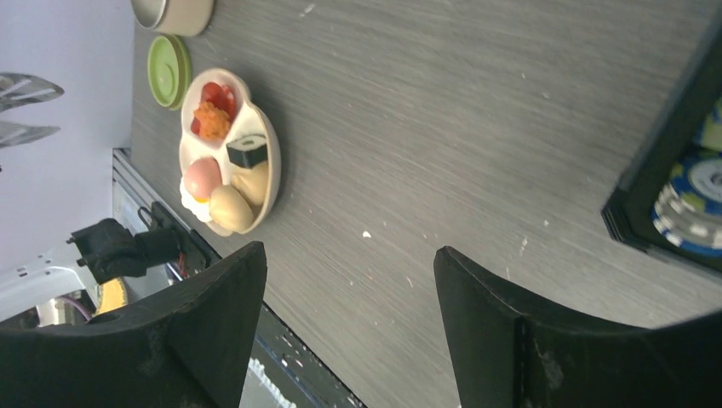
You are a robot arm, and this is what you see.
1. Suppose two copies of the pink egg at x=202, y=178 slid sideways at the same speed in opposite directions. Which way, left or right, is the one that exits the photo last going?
right
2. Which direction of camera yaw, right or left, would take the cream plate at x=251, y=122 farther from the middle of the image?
right
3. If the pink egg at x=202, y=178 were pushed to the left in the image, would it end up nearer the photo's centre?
no
